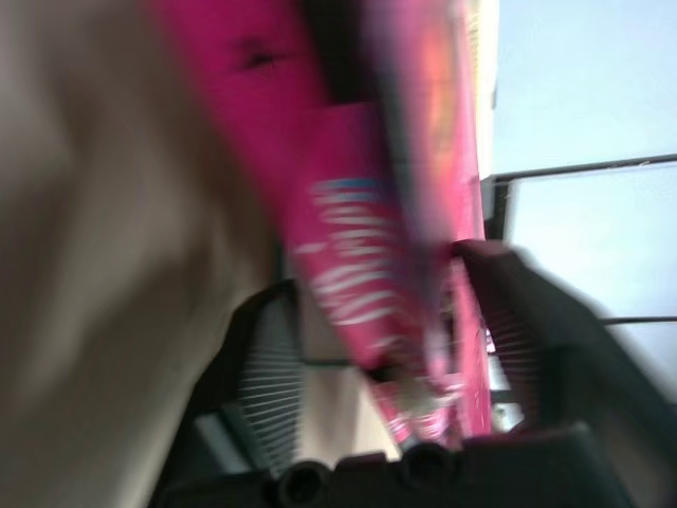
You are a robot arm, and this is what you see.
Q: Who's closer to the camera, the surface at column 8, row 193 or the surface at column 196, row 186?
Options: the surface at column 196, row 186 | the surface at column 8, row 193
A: the surface at column 8, row 193
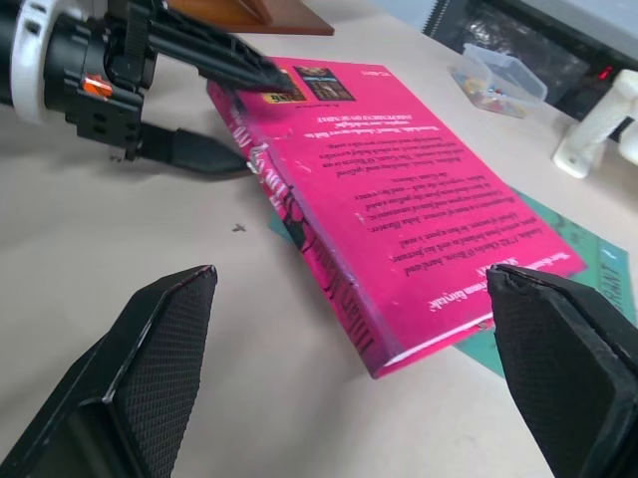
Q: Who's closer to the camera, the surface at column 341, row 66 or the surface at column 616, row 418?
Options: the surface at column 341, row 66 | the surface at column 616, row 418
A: the surface at column 616, row 418
